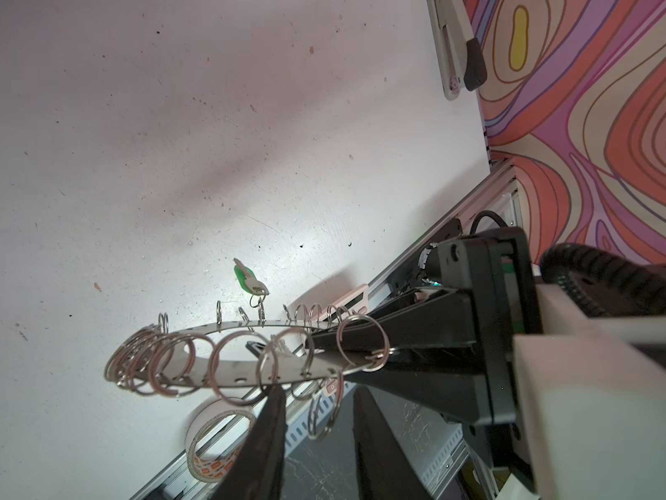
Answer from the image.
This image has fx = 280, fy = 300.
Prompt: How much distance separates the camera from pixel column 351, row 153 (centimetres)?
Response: 41.2

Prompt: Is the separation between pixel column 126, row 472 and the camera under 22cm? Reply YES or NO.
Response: NO

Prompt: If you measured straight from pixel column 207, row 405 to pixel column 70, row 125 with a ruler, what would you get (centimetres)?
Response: 32.3

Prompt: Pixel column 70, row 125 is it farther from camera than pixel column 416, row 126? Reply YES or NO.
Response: NO

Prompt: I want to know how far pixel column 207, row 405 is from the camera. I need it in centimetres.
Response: 35.3

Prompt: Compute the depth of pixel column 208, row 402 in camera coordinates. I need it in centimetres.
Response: 35.4

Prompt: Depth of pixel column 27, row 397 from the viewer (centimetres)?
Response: 25.8

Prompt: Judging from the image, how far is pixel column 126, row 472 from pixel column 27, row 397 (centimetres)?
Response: 13.4

